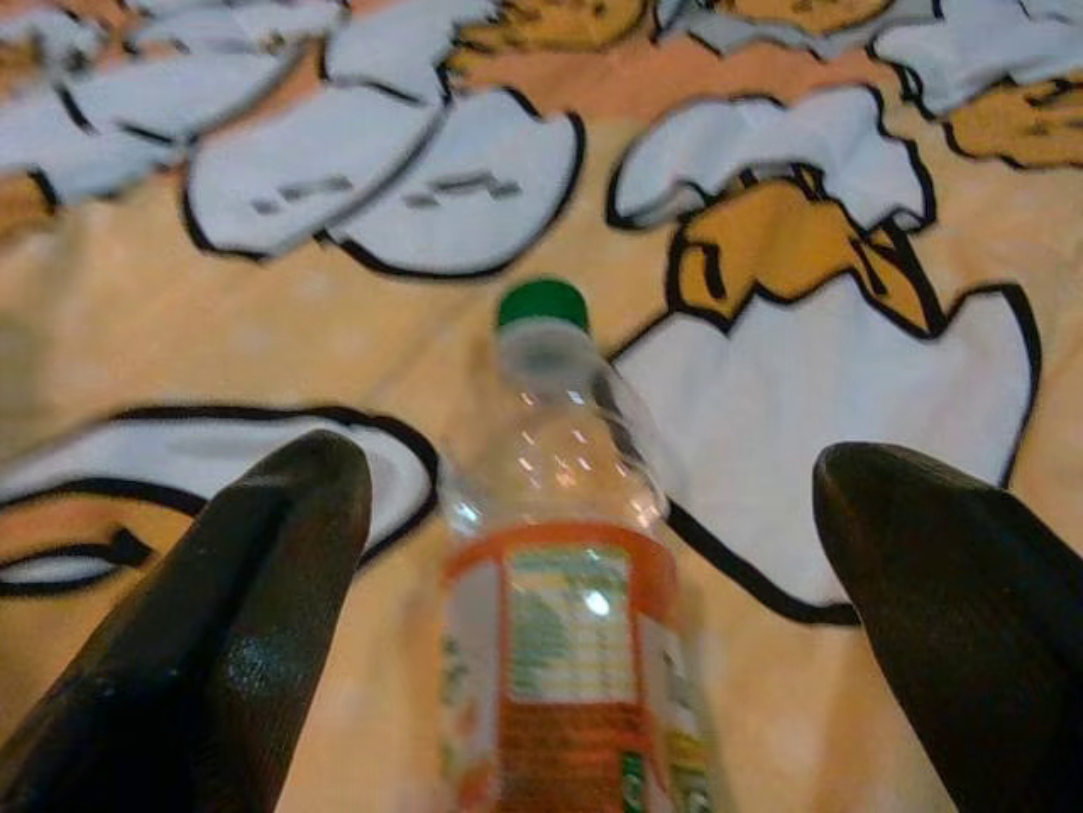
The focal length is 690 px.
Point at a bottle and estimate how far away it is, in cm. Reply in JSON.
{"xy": [566, 707], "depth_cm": 11.5}
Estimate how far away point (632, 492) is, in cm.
17.4
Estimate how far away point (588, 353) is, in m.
0.19
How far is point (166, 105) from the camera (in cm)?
35.1
